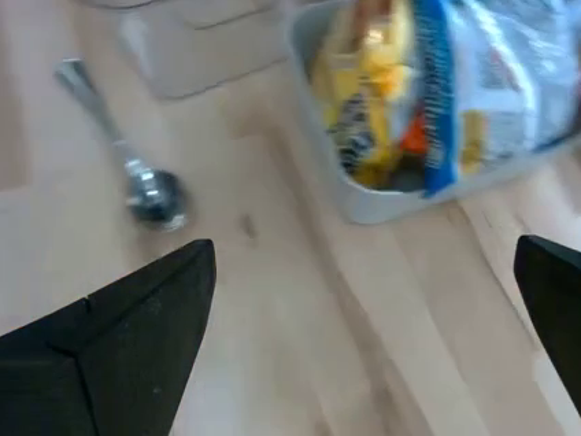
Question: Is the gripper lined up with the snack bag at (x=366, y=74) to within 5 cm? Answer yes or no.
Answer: yes

